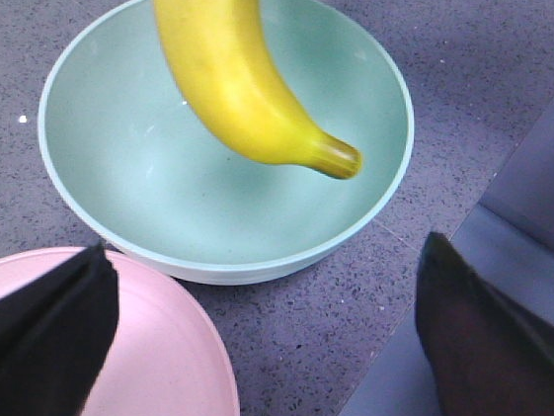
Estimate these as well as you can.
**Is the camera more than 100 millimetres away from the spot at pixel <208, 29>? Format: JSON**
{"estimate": true}

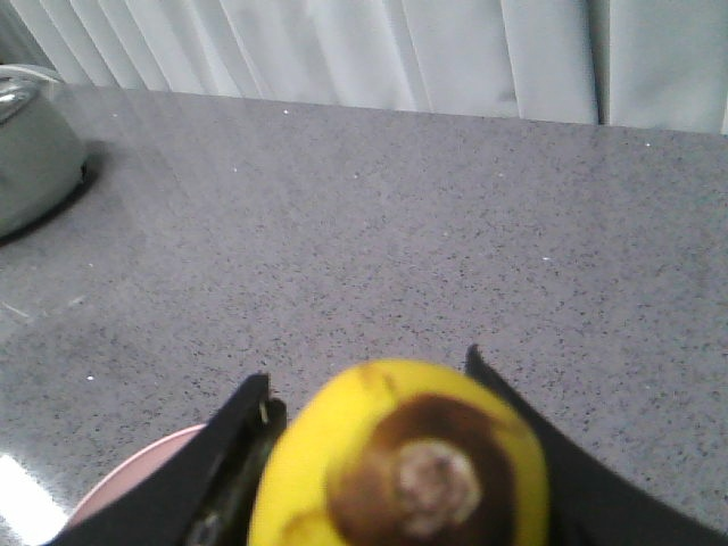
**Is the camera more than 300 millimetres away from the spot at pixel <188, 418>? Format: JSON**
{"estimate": true}

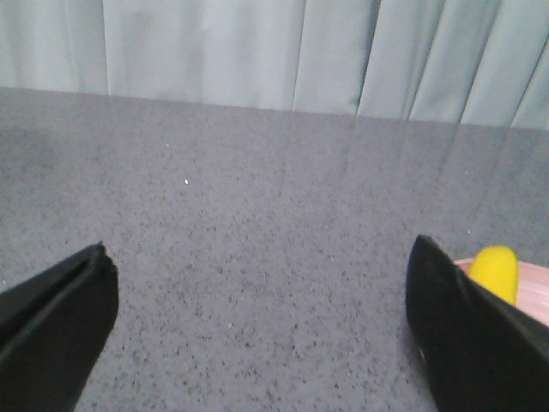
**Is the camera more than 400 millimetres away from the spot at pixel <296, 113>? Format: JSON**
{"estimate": true}

